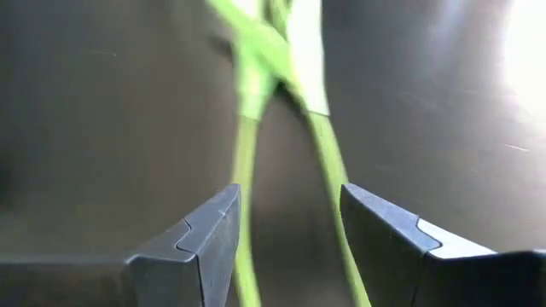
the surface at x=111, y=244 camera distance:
143 millimeters
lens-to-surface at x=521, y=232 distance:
147 millimeters
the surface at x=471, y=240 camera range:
145 millimeters
